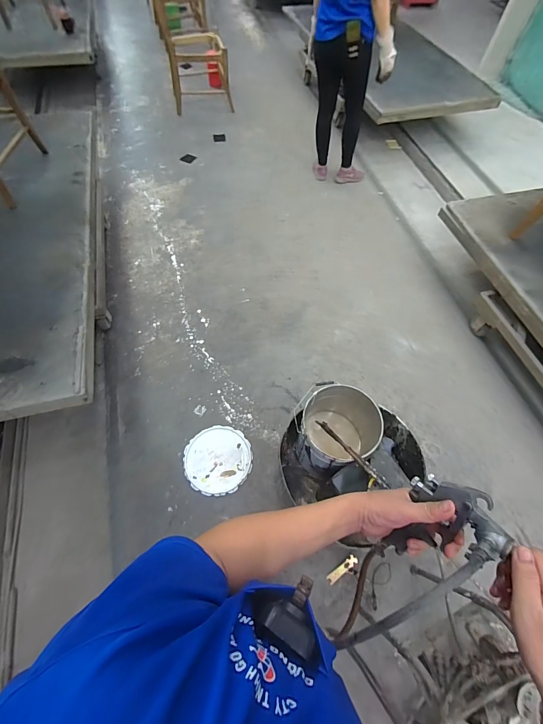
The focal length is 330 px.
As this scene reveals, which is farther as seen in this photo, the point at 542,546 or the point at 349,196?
the point at 349,196

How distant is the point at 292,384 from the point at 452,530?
1.300m

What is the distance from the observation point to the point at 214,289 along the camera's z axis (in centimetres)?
197.8

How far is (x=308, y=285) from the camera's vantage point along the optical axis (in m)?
2.060

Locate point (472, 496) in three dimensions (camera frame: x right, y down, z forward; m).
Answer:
(0.242, 0.161, 0.395)

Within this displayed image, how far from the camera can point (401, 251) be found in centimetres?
204.4

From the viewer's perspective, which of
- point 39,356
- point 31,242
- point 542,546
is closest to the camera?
point 39,356

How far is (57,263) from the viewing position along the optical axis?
4.945ft

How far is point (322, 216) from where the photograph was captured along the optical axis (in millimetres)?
2295

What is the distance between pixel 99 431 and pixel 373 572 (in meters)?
1.342

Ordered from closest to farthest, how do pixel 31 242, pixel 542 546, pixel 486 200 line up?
1. pixel 542 546
2. pixel 31 242
3. pixel 486 200

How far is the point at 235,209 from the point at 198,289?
75.9cm

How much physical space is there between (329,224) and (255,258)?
584 mm

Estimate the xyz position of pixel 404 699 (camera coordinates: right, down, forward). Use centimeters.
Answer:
(44.3, 112.8, 109.8)

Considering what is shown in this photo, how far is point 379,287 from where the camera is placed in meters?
1.993

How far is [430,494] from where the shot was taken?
0.428 metres

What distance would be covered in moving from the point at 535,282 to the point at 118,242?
2403 millimetres

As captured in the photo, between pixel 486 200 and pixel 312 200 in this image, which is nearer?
pixel 486 200

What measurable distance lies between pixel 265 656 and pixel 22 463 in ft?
5.309

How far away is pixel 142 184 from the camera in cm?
242.8

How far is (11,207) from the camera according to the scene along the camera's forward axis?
1661 mm

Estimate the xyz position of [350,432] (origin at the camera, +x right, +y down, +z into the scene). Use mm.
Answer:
(341, 303, 1422)

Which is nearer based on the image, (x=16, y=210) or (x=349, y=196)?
(x=16, y=210)
